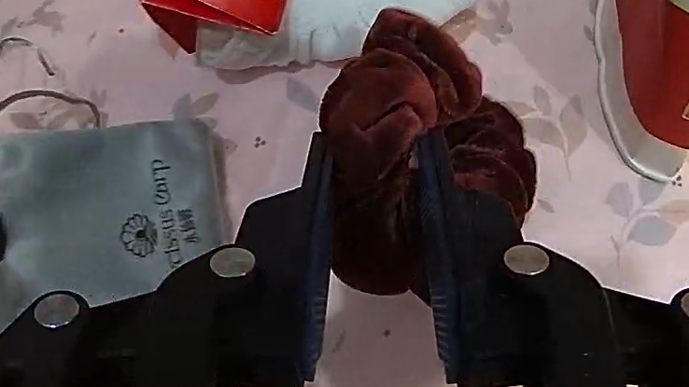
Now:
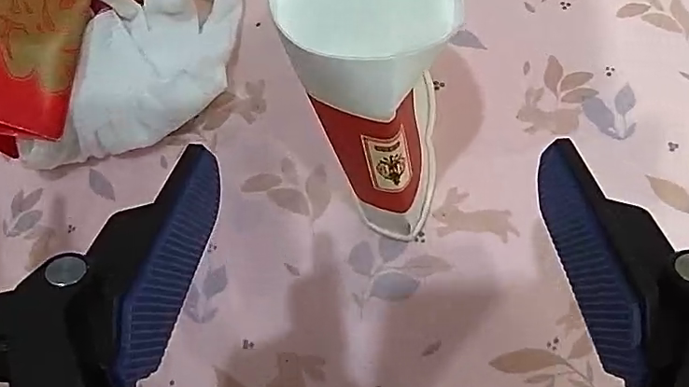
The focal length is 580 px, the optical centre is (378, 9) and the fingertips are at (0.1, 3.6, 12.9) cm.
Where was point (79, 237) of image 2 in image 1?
[272, 152]
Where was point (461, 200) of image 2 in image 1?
out of view
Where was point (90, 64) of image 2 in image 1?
out of view
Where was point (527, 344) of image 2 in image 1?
out of view
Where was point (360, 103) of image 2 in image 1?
out of view
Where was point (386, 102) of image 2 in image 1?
out of view
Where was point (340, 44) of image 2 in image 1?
out of view
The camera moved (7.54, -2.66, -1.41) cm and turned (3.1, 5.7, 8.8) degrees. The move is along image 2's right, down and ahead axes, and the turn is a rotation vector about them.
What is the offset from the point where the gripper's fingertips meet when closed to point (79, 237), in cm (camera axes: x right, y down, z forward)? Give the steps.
Same point in image 1: (272, 152)
Lens distortion: too large to triangulate
Depth ≈ 20.1 cm
Right of the camera ≈ -12.2 cm
Down from the camera ≈ 9.3 cm
From the fingertips = (right, down, depth) − fingertips = (-12.2, 9.3, 20.1) − (0.1, 3.6, 12.9) = (-12.3, 5.7, 7.2) cm
Would closing now pinch that exact spot? no
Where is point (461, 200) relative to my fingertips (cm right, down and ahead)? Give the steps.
Same point in image 1: out of view, so can't triangulate
Depth ≈ 19.3 cm
Right of the camera ≈ 2.9 cm
Down from the camera ≈ 6.6 cm
From the fingertips = (right, down, depth) − fingertips = (2.9, 6.6, 19.3) − (0.1, 3.6, 12.9) = (2.8, 3.0, 6.4) cm
Would closing now pinch that exact spot? no
